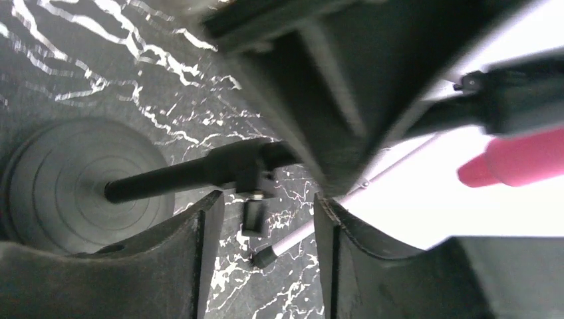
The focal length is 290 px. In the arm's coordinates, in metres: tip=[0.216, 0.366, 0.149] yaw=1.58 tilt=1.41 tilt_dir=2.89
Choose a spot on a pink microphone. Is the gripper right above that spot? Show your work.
Pink microphone: at (521, 161)
Where the gripper would land: (121, 224)
Error right in the image ~ 0.062 m
Error up in the image ~ 0.013 m
Image right, in the arm's axes = (cos(yaw), sin(yaw)) = (cos(1.58), sin(1.58)) = (-0.009, 1.000)
Image up, in the arm's axes = (-sin(yaw), cos(yaw)) = (-1.000, -0.009)
Move = error right * image right + error up * image up = 0.062 * (-0.009, 1.000) + 0.013 * (-1.000, -0.009) = (-0.014, 0.062) m
Goal = tip + move = (0.216, 0.366) + (-0.014, 0.062) = (0.202, 0.428) m
Length of the move = sqrt((-0.014)**2 + 0.062**2) = 0.064 m
Lined up (within 0.02 m)? 0.064 >= 0.02, so no
